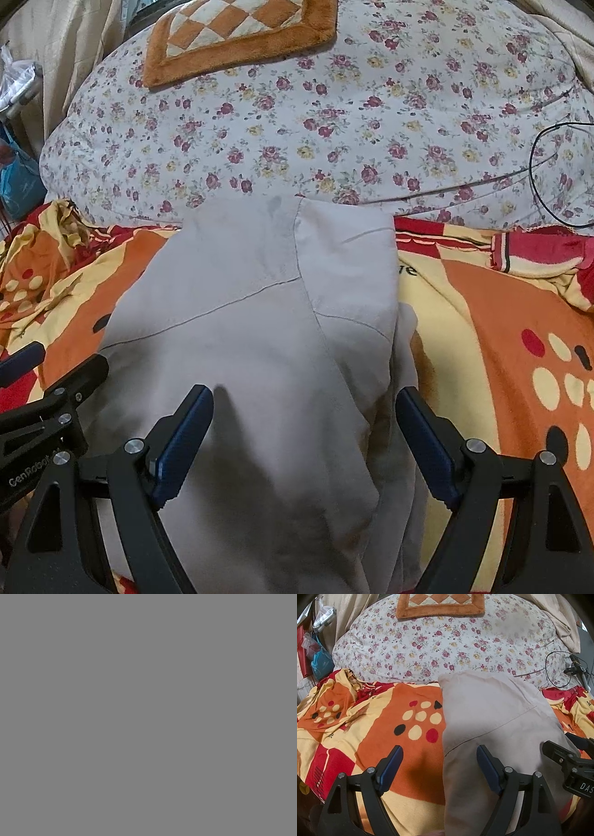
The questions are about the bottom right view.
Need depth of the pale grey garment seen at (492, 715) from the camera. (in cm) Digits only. 15.2
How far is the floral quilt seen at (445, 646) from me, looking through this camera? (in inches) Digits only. 15.6
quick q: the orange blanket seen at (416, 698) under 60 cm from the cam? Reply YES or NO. YES
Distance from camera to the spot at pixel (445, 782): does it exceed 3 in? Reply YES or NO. YES
